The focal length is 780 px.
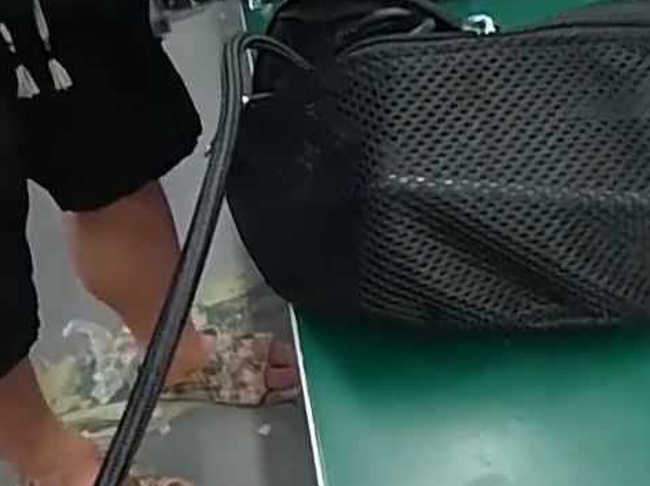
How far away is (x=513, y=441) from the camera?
0.927 ft

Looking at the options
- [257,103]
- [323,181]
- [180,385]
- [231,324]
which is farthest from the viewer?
[231,324]

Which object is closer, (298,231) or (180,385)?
(298,231)

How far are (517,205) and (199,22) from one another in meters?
0.38

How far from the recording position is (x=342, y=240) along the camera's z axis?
291 millimetres

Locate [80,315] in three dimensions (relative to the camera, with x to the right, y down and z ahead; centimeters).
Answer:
(-38.6, 11.4, 130.8)

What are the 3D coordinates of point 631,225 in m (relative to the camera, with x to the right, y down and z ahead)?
(0.112, -0.006, 0.276)

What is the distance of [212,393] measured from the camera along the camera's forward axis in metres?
1.16

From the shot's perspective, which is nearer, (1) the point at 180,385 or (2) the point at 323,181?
(2) the point at 323,181

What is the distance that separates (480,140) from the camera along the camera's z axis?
279mm

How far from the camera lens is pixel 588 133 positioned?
277mm

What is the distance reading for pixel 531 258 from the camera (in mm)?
281

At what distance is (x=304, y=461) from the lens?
1.08m

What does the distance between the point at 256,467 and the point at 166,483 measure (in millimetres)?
122

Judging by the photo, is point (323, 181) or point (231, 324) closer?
point (323, 181)

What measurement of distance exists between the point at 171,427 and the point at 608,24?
3.318 ft

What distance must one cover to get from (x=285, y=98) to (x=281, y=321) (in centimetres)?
96.1

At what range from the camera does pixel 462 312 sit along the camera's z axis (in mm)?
296

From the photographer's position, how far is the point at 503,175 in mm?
277

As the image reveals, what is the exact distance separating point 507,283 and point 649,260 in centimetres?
5.3

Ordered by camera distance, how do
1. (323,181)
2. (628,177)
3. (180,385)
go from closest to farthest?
1. (628,177)
2. (323,181)
3. (180,385)

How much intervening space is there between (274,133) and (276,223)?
3.8cm

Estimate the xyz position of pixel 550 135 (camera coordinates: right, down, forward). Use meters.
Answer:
(0.082, -0.039, 0.278)
